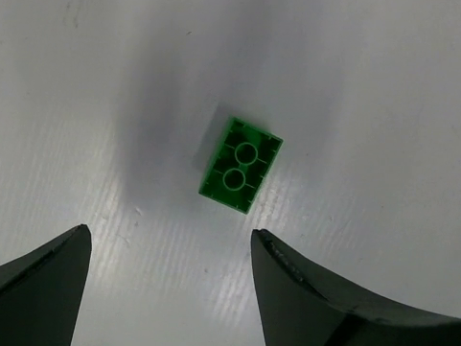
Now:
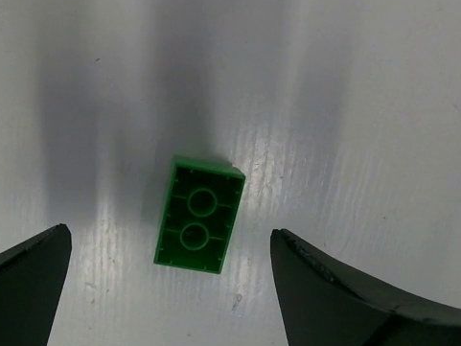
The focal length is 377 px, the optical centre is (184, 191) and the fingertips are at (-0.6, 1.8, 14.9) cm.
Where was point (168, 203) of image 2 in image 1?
[220, 148]
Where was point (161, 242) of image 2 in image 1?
[208, 178]
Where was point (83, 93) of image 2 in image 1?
[173, 54]
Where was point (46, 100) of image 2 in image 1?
[144, 54]
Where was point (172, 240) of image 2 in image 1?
[216, 178]
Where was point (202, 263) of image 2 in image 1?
[235, 202]
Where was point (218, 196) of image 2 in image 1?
[258, 152]
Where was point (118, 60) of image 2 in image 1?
[204, 36]
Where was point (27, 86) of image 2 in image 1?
[132, 41]
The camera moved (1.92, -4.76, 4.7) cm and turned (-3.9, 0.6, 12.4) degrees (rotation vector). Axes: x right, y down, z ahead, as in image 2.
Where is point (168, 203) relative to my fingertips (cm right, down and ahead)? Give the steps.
Same point in image 1: (220, 148)
Lens distortion: small
Without the rotation = (220, 148) rotated by (3.9, -0.6, -12.4) degrees = (203, 116)
Shift in y = 116 − 203 = -87 px
Pixels from centre = 116 − 191 = -75 px
Depth = (focal length × move down − pixels from centre × move ahead) ÷ shift = (377 × (-4.76) − (-75) × 4.7) ÷ (-87) = (-1794.52 − (-352.5)) ÷ (-87) = -1442.02 ÷ (-87) = 16.6 cm
Right of the camera = (x − centre x) × depth ÷ focal length = (168 − 184) × 16.6 ÷ 377 = -0.7 cm
Down from the camera = (y − centre y) × depth ÷ focal length = (203 − 191) × 16.6 ÷ 377 = 0.5 cm
Offset = (right, down, depth) − fingertips = (-0.7, 0.5, 16.6) − (-0.6, 1.8, 14.9) = (-0.1, -1.3, 1.7) cm
If I closed now, would that point be between the fingertips? no
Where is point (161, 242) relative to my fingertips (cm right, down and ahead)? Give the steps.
Same point in image 1: (208, 178)
Lens distortion: small
Without the rotation = (208, 178) rotated by (3.9, -0.6, -12.4) degrees = (198, 148)
Shift in y = 148 − 242 = -94 px
Pixels from centre = 148 − 191 = -43 px
Depth = (focal length × move down − pixels from centre × move ahead) ÷ shift = (377 × (-4.76) − (-43) × 4.7) ÷ (-94) = (-1794.52 − (-202.1)) ÷ (-94) = -1592.42 ÷ (-94) = 16.9 cm
Right of the camera = (x − centre x) × depth ÷ focal length = (161 − 184) × 16.9 ÷ 377 = -1.0 cm
Down from the camera = (y − centre y) × depth ÷ focal length = (242 − 191) × 16.9 ÷ 377 = 2.3 cm
Offset = (right, down, depth) − fingertips = (-1.0, 2.3, 16.9) − (-0.6, 1.8, 14.9) = (-0.4, 0.5, 2.0) cm
If I closed now, would that point be between the fingertips? no
